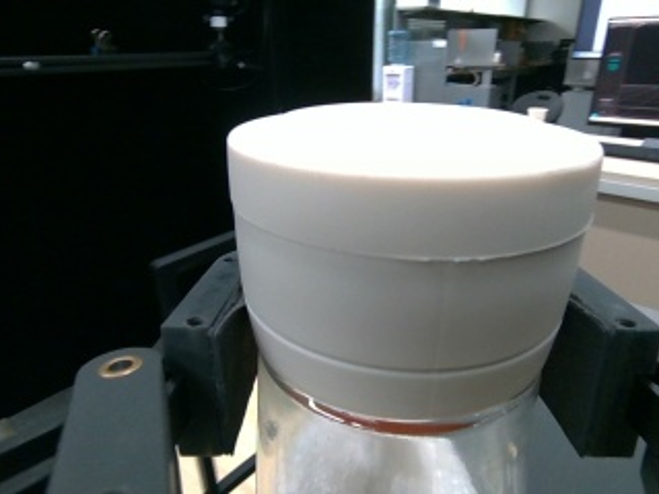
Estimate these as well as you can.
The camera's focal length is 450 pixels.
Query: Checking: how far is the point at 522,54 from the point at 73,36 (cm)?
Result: roughly 487.1 cm
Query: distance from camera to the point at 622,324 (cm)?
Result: roughly 7.0 cm
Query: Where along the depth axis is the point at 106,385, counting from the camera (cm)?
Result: roughly 6.3 cm
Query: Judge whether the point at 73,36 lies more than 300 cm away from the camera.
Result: no
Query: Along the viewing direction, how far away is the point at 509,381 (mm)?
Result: roughly 65 mm
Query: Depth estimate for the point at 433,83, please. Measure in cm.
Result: roughly 470.7 cm
